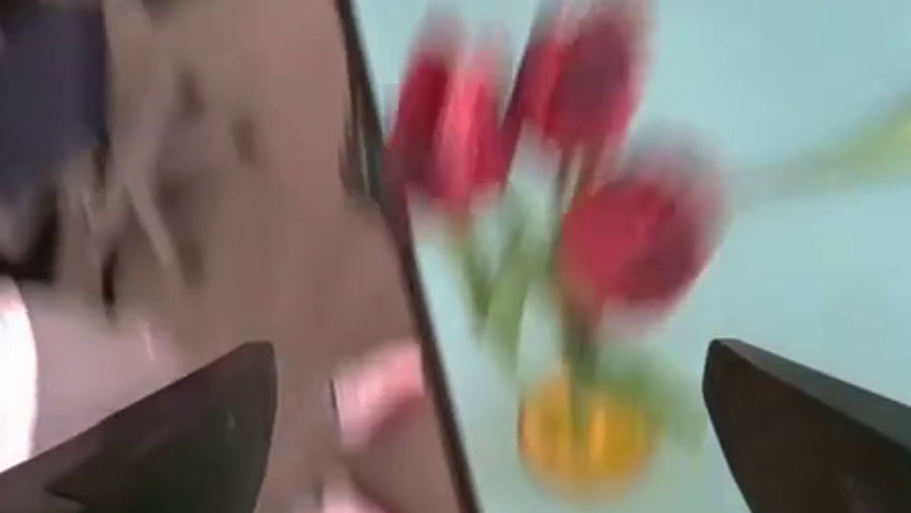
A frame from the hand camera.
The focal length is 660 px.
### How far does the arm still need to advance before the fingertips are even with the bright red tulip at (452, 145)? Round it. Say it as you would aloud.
seven centimetres

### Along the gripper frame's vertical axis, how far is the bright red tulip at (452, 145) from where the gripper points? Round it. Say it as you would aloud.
up: two centimetres

